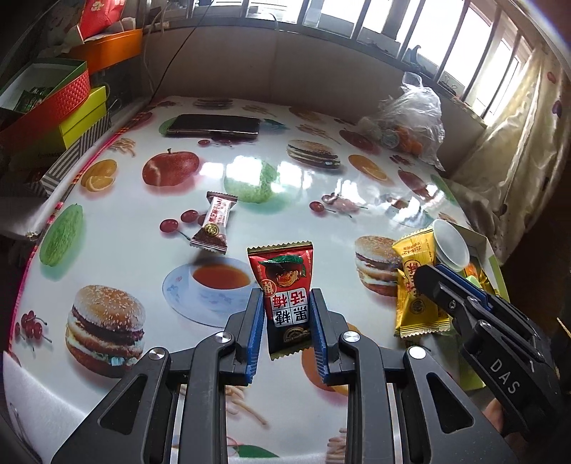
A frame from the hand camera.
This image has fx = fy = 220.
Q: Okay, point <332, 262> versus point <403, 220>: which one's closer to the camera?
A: Point <332, 262>
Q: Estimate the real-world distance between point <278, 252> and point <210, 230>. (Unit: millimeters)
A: 97 mm
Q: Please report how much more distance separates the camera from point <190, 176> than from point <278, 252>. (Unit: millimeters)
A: 130 mm
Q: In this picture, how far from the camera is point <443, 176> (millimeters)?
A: 630 mm
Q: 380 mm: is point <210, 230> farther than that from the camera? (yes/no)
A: No
